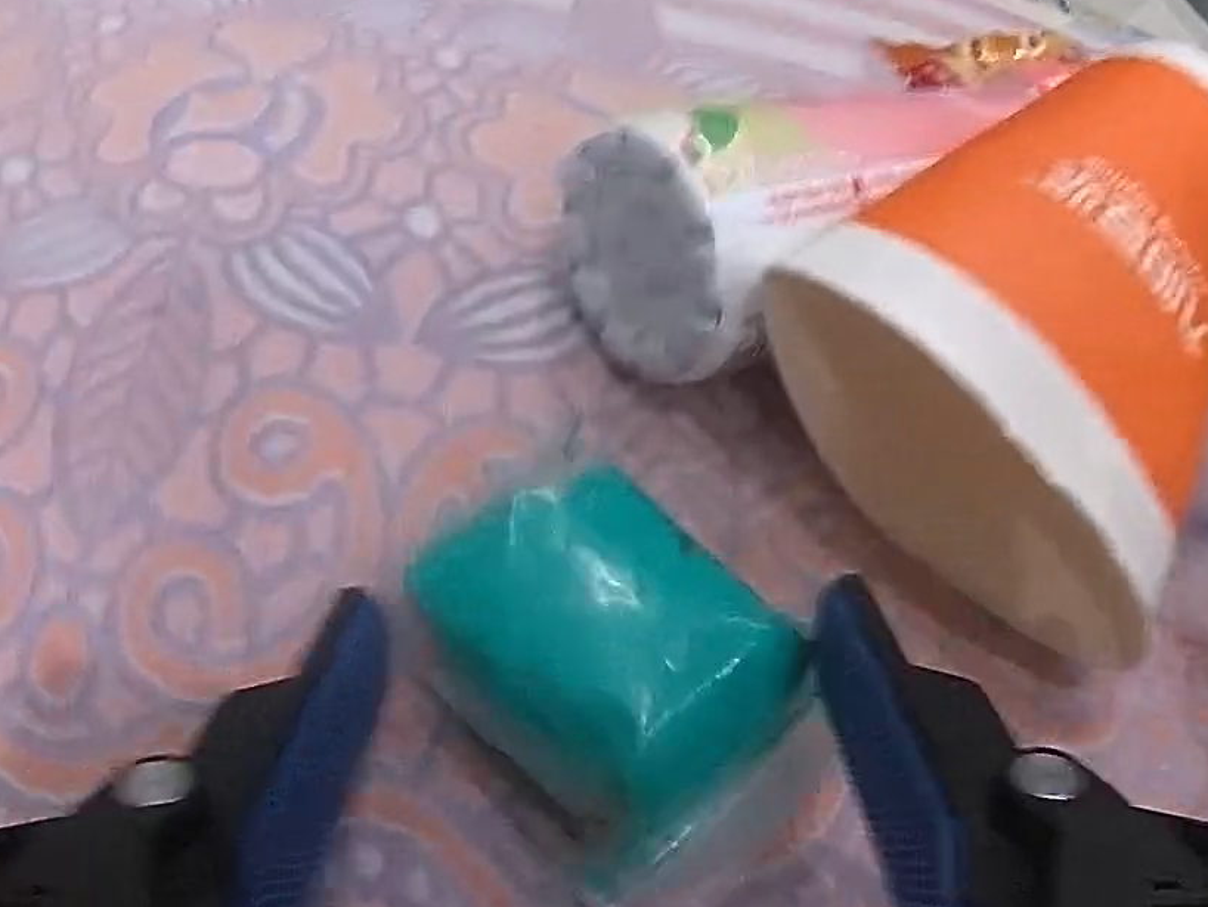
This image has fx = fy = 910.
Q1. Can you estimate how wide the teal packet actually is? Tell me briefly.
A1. I'd say 5.0 cm.

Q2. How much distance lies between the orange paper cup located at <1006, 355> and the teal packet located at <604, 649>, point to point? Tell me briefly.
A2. Straight line: 7.0 cm.

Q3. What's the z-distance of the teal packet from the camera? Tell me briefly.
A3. Its depth is about 10.8 cm.

